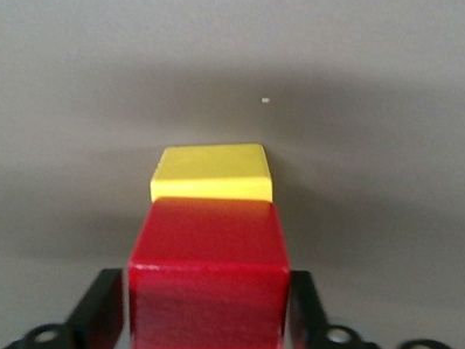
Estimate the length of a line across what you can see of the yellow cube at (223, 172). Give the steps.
Physical size ≈ 4.8 cm
Edges: (154, 172), (270, 172)
Size in pixels = 270 - 154 = 116 px
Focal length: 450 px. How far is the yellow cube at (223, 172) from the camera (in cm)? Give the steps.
Depth = focal length · physical size / size in pixels = 450 · 4.8 / 116 = 18.6 cm
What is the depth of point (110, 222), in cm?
24.0
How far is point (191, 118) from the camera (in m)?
0.226
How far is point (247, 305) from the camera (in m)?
0.135
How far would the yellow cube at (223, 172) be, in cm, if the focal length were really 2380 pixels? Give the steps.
Depth = focal length · physical size / size in pixels = 2380 · 4.8 / 116 = 98.5 cm
